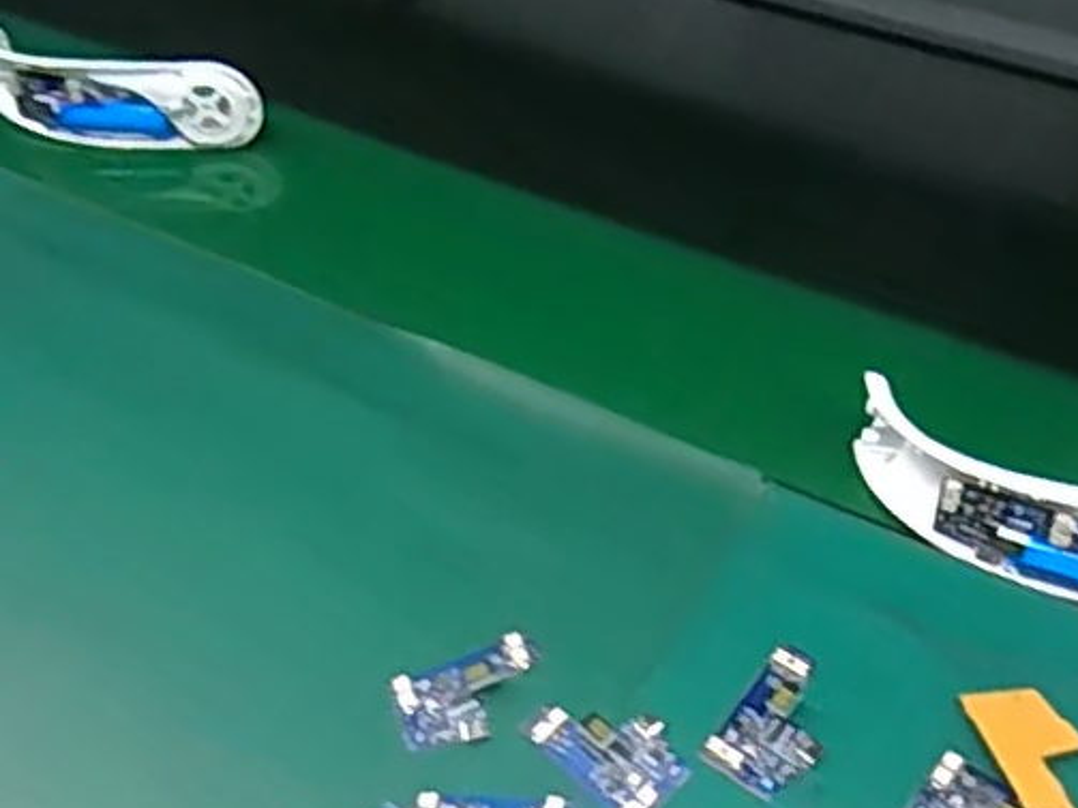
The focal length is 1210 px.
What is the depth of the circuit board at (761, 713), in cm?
45.1
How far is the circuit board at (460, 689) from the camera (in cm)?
46.2
